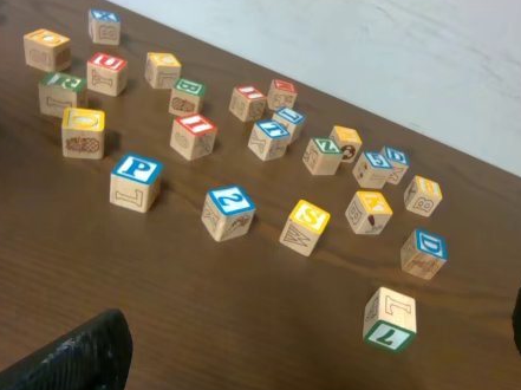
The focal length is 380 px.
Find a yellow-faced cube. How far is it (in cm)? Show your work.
Pixel: (308, 219)
Endpoints: (293, 248), (316, 205)
Apparent span = √((316 − 293)² + (248 − 205)²) = 49 px
Actual span ≈ 4.1 cm
Distance from the camera = focal length × actual span ÷ apparent span = 380 × 4.1 ÷ 49 = 31.8 cm
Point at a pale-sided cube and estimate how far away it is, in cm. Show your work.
Pixel: (229, 205)
Endpoints: (203, 218), (254, 206)
Apparent span = √((254 − 203)² + (218 − 206)²) = 52 px
Actual span ≈ 4.4 cm
Distance from the camera = focal length × actual span ÷ apparent span = 380 × 4.4 ÷ 52 = 32.2 cm
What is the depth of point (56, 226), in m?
0.268
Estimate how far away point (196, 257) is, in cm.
29.2
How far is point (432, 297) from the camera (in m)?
0.349
